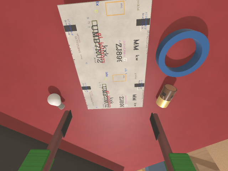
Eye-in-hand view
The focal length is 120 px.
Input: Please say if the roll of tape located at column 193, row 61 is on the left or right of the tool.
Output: Right.
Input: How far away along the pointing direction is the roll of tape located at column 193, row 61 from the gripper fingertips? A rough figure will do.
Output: 15 cm.
